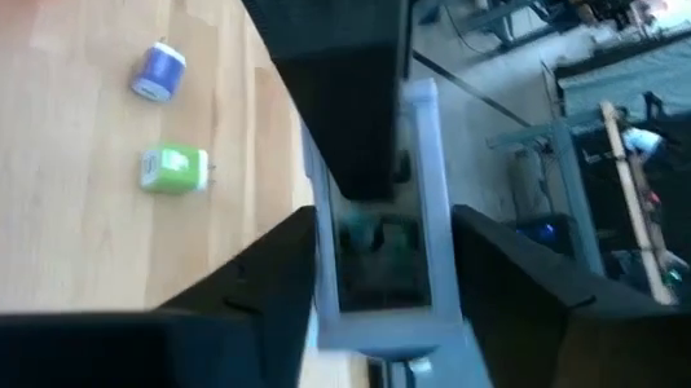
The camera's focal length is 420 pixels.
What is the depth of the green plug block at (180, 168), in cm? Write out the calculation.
Actual size ≈ 4.7 cm
Opposite edges: (141, 168), (208, 168)
Size in pixels = 208 - 141 = 67 px
Distance = focal length · actual size / size in pixels = 420 · 4.7 / 67 = 29.5 cm
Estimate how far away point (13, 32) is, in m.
0.277
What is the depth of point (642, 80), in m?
4.488
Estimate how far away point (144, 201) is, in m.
0.314
